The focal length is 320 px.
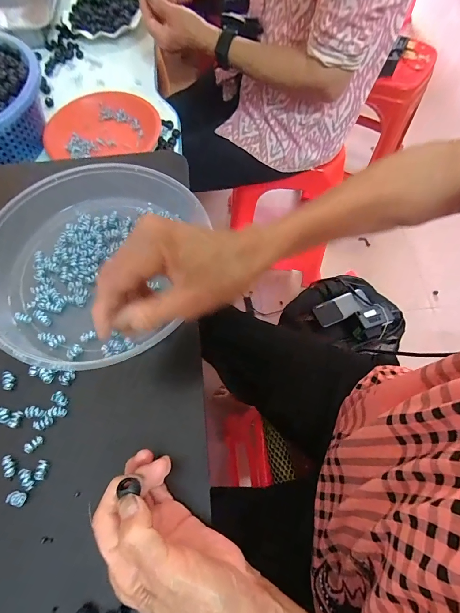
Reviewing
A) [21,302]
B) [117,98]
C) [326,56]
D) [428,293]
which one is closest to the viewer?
[21,302]

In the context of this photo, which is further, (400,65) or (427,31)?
(427,31)

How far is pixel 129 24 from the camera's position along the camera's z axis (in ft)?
2.359

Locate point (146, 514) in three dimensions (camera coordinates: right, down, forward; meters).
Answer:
(-0.052, 0.130, 0.190)

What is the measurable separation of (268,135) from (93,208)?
0.475 metres

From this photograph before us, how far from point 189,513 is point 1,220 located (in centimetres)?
33.9

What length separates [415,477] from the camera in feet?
0.781

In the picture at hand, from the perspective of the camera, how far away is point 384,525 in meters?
0.241

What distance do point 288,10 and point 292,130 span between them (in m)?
0.182

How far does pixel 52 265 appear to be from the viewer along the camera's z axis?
1.130 ft

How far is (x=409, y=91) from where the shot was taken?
1048 millimetres

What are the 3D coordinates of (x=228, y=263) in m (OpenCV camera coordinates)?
(-0.002, -0.028, 0.216)

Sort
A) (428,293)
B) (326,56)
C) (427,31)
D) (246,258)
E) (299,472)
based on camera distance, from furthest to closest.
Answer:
(427,31) > (428,293) > (326,56) > (299,472) > (246,258)

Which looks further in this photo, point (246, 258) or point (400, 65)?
point (400, 65)

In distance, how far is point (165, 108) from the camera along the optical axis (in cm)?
62.4

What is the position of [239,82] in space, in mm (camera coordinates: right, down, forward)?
(21, -506, 775)

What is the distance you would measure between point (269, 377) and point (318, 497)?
0.678ft

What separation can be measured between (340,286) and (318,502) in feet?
1.765

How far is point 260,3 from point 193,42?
15.3 centimetres

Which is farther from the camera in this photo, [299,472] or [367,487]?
[299,472]

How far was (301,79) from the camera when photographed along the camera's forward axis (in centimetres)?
58.1

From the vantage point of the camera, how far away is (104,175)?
37.1 cm

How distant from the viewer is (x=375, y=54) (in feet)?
2.058
